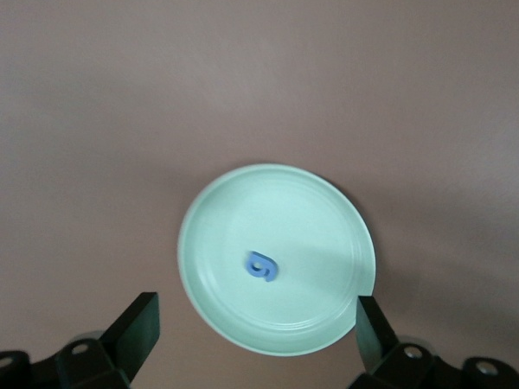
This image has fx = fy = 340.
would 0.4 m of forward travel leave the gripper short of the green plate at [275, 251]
No

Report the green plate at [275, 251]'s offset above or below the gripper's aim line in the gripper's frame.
0.024 m down

